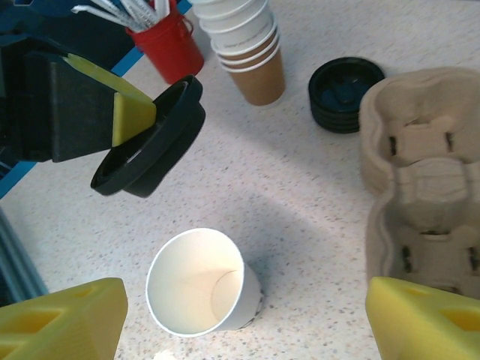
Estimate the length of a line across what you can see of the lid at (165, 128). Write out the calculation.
Real size ~ 7.6 cm
Edge pixels: (112, 194), (201, 86)
Size in pixels = sqrt((201 - 112)**2 + (194 - 86)**2) = 140 px
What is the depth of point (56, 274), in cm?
43.6
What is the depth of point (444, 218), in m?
0.23
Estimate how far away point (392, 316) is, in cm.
7.8
